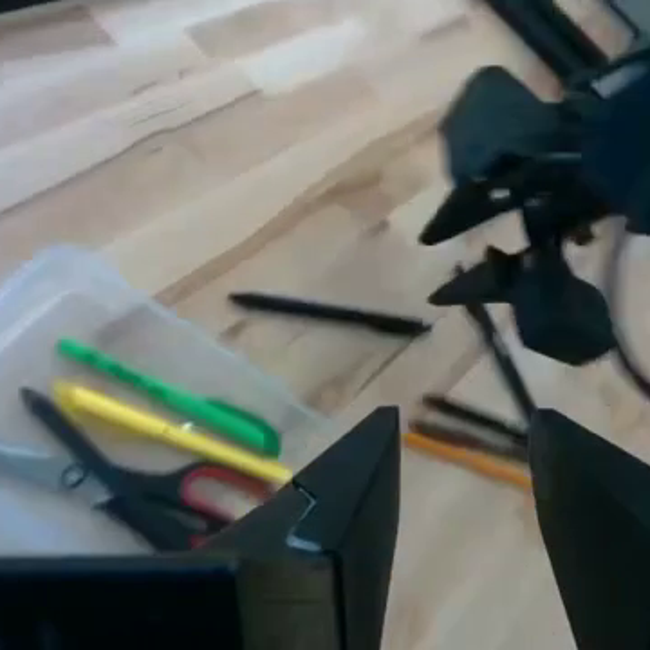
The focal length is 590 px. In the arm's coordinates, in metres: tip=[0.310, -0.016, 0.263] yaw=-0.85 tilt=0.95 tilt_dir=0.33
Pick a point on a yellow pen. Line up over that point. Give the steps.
Yellow pen: pixel (165, 430)
Spot straight below the gripper: (207, 574)
Gap right in the picture ≈ -0.037 m
Gap up in the picture ≈ 0.073 m
Picture right, in the arm's axes = (cos(yaw), sin(yaw)) = (cos(-0.85), sin(-0.85)) = (0.660, -0.751)
Picture up, in the arm's axes = (-sin(yaw), cos(yaw)) = (0.751, 0.660)
Move = gap right × picture right + gap up × picture up = -0.037 × (0.660, -0.751) + 0.073 × (0.751, 0.660) = (0.030, 0.076) m
New position = tip + move = (0.310, -0.016) + (0.030, 0.076) = (0.340, 0.060) m
Distance to move = √(0.030² + 0.076²) = 0.082 m
Lined up to begin with (within 0.02 m)? 0.082 ≥ 0.02, so no
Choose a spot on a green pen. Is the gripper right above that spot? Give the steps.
Green pen: pixel (165, 392)
Spot straight below the gripper: (207, 574)
Gap right in the picture ≈ -0.041 m
Gap up in the picture ≈ 0.096 m
Picture right, in the arm's axes = (cos(yaw), sin(yaw)) = (cos(-0.85), sin(-0.85)) = (0.660, -0.751)
Picture up, in the arm's axes = (-sin(yaw), cos(yaw)) = (0.751, 0.660)
Move = gap right × picture right + gap up × picture up = -0.041 × (0.660, -0.751) + 0.096 × (0.751, 0.660) = (0.045, 0.094) m
New position = tip + move = (0.310, -0.016) + (0.045, 0.094) = (0.355, 0.078) m
Distance to move = √(0.045² + 0.094²) = 0.104 m
Lined up (within 0.02 m)? 0.104 ≥ 0.02, so no
